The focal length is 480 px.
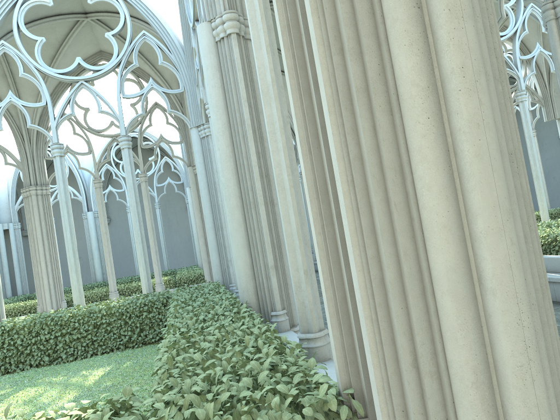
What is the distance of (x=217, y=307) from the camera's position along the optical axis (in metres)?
5.08

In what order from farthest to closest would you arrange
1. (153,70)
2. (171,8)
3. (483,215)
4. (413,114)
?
(153,70) > (171,8) > (413,114) > (483,215)

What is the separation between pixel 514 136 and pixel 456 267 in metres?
0.55

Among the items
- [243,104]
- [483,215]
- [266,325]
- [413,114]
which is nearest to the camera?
[483,215]

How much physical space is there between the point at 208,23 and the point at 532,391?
16.5 feet

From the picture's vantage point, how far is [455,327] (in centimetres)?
144

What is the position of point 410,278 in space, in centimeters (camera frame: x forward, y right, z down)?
(151, 41, 21)

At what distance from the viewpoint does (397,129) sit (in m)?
1.53

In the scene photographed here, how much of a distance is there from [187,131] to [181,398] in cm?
1275

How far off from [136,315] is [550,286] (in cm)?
670

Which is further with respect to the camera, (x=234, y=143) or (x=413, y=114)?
(x=234, y=143)

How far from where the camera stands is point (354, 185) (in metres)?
1.59

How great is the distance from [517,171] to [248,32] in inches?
173

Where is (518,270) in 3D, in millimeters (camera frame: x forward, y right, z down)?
(1379, 677, 172)

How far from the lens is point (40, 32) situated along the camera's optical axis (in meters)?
12.2

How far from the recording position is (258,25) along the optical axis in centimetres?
386

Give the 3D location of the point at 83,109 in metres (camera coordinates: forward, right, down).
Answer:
(14.07, -5.69, -2.91)

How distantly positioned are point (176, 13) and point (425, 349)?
442 inches

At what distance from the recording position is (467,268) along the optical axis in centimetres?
144

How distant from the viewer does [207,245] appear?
1427cm

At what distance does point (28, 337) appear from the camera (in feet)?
26.5

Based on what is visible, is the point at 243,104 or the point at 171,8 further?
the point at 171,8

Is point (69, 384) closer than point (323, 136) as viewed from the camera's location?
No
